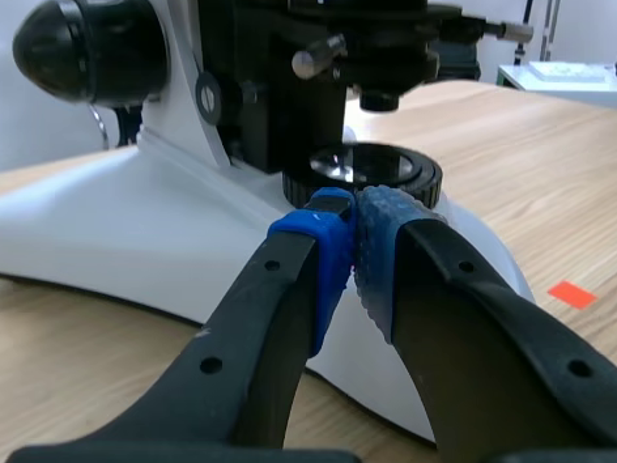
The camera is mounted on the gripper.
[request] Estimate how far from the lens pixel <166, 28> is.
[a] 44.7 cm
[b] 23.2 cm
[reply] b
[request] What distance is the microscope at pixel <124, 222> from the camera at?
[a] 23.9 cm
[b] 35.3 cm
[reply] a
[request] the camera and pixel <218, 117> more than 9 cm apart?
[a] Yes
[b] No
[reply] a
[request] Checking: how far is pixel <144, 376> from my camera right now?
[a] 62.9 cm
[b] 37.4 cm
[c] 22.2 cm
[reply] c
